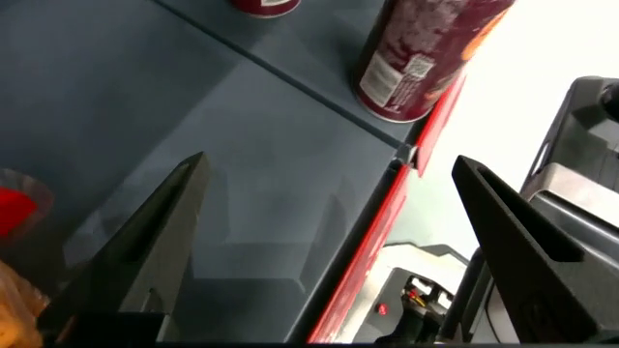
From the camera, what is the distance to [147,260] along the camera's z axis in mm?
77

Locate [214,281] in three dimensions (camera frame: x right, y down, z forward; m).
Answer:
(-0.053, 0.056, 0.178)

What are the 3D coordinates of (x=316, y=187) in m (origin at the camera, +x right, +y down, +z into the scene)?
(0.004, 0.004, 0.209)

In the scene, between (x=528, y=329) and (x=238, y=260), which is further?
(x=238, y=260)

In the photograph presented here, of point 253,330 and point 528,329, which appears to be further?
point 253,330

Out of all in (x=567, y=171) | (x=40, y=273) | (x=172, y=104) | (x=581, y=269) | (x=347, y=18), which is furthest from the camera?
(x=567, y=171)

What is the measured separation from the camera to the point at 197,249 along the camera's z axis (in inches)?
7.23

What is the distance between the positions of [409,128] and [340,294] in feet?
0.423

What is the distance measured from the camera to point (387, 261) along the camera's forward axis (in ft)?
3.312

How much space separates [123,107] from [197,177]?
138mm

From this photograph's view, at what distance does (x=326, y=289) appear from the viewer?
18.7cm

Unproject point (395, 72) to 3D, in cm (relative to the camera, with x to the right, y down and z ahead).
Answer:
(5.3, -6.7, 19.8)

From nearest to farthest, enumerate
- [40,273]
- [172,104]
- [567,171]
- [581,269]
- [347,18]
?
[581,269]
[40,273]
[172,104]
[347,18]
[567,171]

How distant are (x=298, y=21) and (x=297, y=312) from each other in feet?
0.721

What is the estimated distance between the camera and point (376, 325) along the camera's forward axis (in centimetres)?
92.9

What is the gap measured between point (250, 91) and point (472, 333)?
0.354 meters

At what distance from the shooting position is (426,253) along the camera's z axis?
1044mm

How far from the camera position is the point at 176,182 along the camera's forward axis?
0.103 m

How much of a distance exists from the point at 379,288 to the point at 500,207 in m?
0.942

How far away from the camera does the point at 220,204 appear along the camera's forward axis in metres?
0.196

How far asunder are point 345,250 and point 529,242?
0.119m

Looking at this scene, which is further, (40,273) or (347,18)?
(347,18)

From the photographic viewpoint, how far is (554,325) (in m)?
0.079
